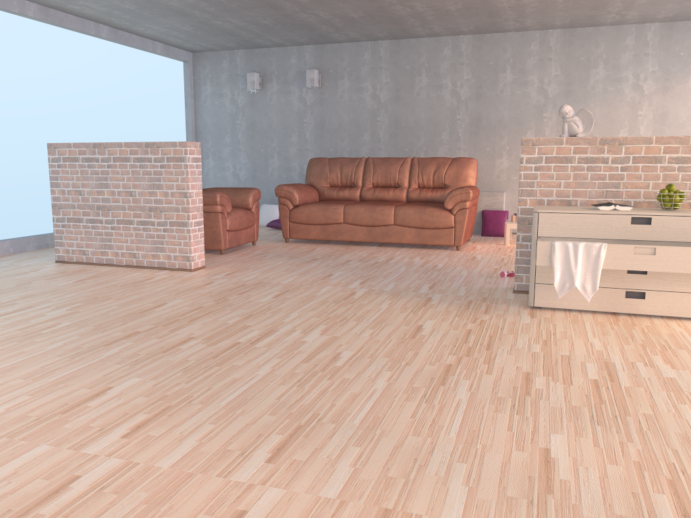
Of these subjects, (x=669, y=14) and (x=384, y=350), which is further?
(x=669, y=14)

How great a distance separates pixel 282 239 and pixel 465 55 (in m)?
3.26

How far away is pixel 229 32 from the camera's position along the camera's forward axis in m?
7.34

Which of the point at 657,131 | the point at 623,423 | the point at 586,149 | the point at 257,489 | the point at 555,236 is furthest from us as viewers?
the point at 657,131

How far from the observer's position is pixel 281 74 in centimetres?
829

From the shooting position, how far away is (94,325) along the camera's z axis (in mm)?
3298

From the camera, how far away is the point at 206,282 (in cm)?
448

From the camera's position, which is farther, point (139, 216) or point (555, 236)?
point (139, 216)

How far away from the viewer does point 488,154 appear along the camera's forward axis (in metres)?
7.58

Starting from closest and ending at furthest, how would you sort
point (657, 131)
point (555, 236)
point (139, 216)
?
point (555, 236), point (139, 216), point (657, 131)

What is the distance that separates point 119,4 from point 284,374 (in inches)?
200

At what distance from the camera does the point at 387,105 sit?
7898mm

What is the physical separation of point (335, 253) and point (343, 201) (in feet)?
3.74

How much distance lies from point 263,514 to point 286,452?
333 mm

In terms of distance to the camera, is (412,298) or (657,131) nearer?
(412,298)

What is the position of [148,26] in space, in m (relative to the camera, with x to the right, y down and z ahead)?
(-2.32, -2.73, 7.02)

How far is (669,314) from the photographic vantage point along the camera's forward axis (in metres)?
3.44

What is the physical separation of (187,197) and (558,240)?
286 centimetres

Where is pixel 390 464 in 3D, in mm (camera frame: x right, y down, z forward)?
(133, 611, 1778)

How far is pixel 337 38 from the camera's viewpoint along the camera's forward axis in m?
7.64

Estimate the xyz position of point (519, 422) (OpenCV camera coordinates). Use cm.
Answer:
(60, 57, 207)

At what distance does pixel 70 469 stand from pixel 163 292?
2475 millimetres

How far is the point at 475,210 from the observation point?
21.9ft
